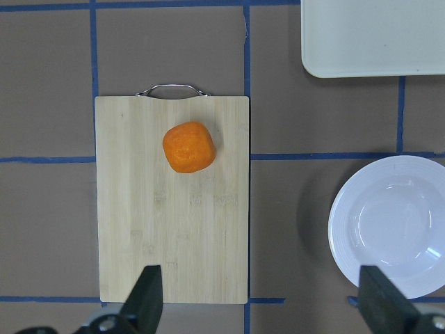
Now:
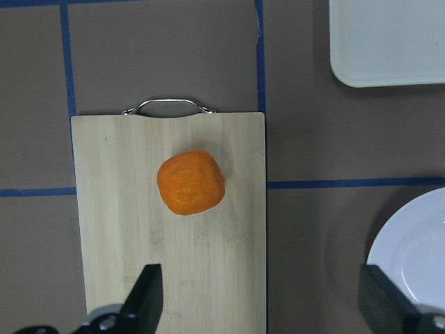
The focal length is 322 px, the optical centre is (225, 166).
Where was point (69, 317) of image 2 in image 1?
[85, 268]
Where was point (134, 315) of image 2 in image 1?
on the gripper
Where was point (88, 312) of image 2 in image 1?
[101, 263]
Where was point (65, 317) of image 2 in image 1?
[81, 269]
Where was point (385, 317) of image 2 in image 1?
on the gripper
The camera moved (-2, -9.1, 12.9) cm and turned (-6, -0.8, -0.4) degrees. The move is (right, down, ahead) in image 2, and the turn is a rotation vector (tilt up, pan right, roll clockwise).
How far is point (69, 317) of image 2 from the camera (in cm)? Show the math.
Match in image 1: (85, 268)
Lens distortion: small
Corrected for the turn = (85, 268) rotated by (6, 0.8, 0.4) degrees = (93, 231)
Shift in y = 231 - 317 = -86 px
Pixels from centre = 231 - 166 = 65 px
Depth = (focal length · move down - pixels from centre · move ahead) / shift = (322 · (-9.1) - 65 · 12.9) / (-86) = (-2930.2 - 838.5) / (-86) = -3768.7 / (-86) = 43.8 cm
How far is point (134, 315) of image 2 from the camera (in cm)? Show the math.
Match in image 1: it moves with the camera, so can't triangulate
Depth ≈ 11.3 cm
